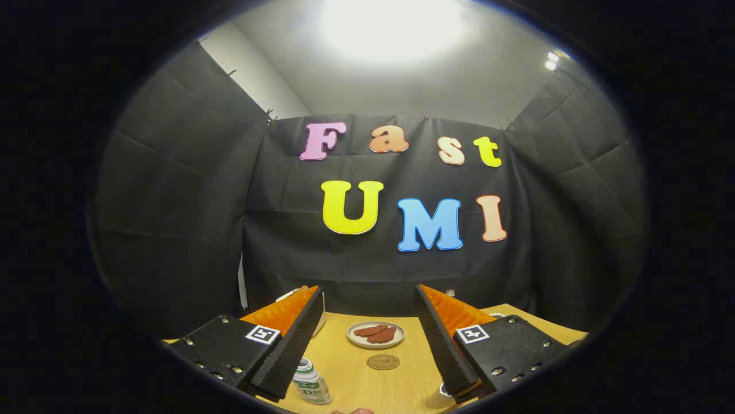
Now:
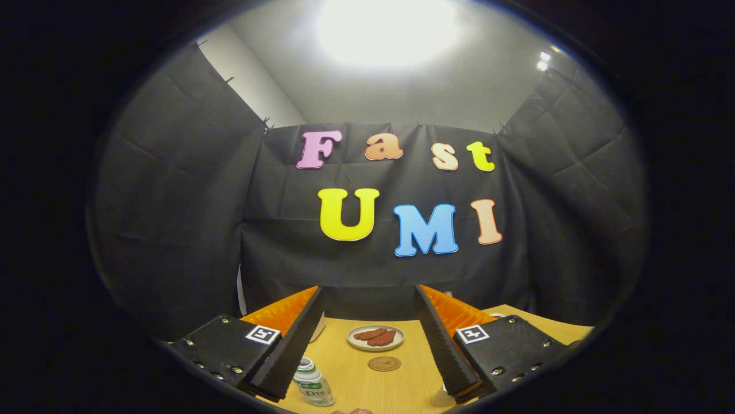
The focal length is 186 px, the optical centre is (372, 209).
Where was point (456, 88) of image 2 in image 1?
[463, 82]
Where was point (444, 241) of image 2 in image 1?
[448, 237]
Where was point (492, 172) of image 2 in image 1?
[499, 168]
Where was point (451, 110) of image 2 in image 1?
[458, 104]
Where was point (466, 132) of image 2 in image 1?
[473, 127]
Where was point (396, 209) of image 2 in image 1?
[400, 203]
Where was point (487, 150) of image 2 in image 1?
[494, 146]
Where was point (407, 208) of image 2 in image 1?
[411, 202]
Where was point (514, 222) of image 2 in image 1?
[519, 220]
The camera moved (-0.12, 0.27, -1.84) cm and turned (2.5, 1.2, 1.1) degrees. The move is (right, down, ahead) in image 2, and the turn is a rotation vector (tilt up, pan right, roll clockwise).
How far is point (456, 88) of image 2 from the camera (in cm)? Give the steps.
Same point in image 1: (463, 82)
Lens distortion: too large to triangulate
Depth by eye ≈ 148.6 cm
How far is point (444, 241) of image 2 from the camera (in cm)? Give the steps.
Same point in image 1: (448, 237)
Lens distortion: too large to triangulate
Depth by eye ≈ 86.4 cm
